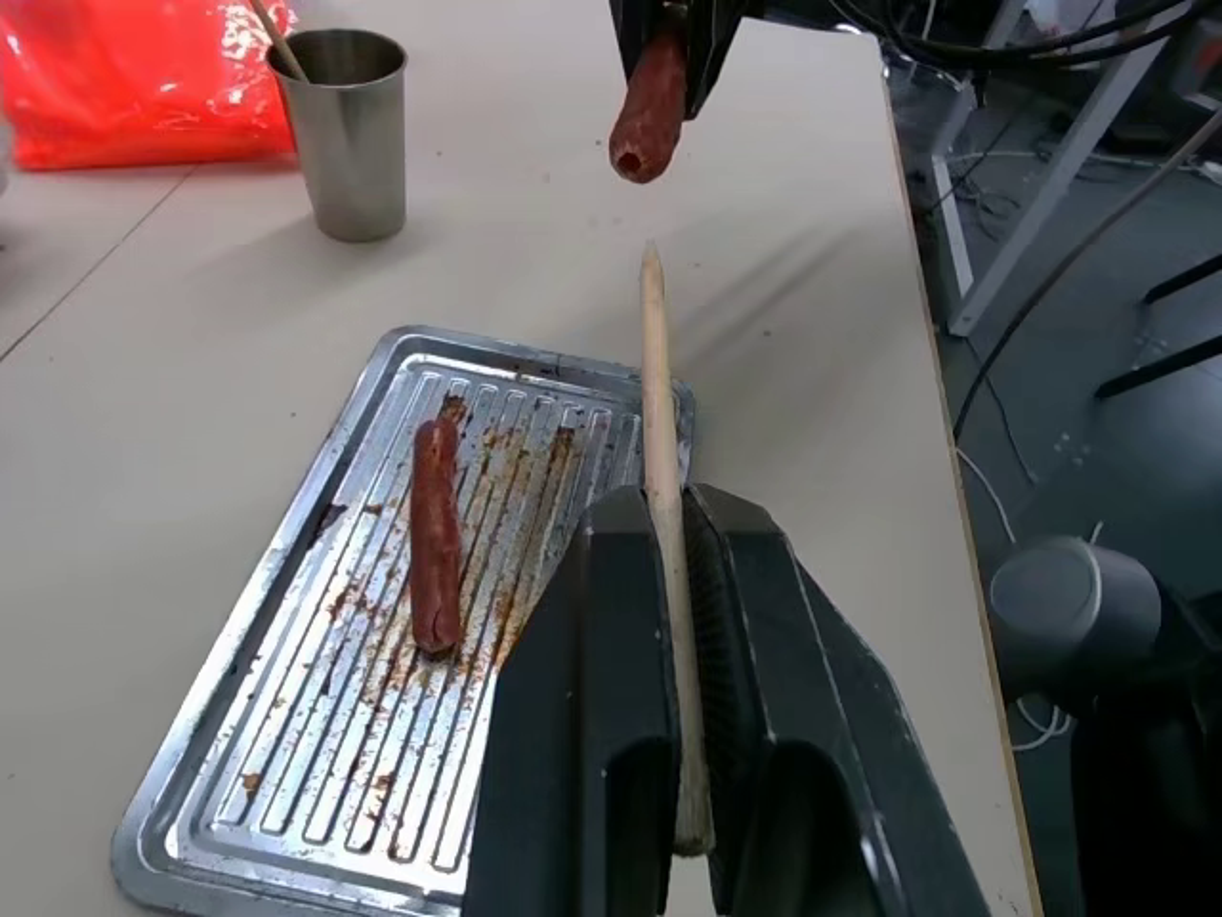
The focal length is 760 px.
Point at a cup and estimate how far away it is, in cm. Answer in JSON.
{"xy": [350, 132], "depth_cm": 35.2}
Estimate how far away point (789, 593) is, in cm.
7.0
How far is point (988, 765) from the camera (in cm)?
25.8
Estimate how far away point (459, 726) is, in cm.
24.2
